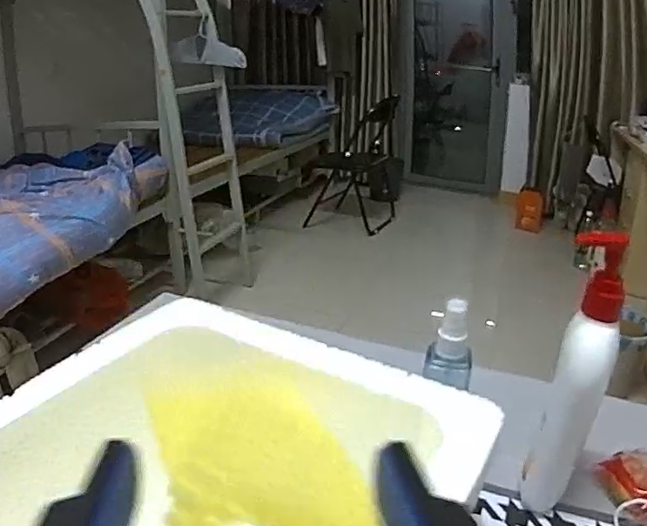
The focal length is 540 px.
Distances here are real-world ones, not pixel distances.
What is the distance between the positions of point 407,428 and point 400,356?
332 millimetres

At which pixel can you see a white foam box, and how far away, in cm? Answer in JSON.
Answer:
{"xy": [447, 410], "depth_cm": 19.9}

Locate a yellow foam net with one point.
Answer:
(264, 471)

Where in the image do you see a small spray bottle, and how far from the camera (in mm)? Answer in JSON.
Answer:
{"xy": [448, 336], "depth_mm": 369}

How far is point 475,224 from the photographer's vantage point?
3253 mm

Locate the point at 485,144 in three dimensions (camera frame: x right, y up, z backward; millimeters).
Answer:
(1204, 879, -3768)

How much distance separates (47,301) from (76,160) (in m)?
0.599

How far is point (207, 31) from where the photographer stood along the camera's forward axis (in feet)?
6.468

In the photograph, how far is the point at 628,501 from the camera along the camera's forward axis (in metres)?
0.324

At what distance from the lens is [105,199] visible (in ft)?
4.954

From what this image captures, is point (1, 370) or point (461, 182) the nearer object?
point (1, 370)

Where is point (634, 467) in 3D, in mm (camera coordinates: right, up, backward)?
(254, -152, -352)

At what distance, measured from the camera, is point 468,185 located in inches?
154.27

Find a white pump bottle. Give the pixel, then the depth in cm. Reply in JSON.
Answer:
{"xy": [577, 393], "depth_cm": 30.4}

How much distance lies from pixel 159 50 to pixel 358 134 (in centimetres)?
181.8

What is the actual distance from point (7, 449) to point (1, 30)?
2.703 meters

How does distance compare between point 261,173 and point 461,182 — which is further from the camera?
point 461,182

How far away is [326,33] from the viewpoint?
3293 mm

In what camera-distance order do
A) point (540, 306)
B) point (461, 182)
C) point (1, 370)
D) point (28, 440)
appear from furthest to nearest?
point (461, 182)
point (540, 306)
point (1, 370)
point (28, 440)

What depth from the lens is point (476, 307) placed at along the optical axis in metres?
2.243

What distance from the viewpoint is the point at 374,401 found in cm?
21.4
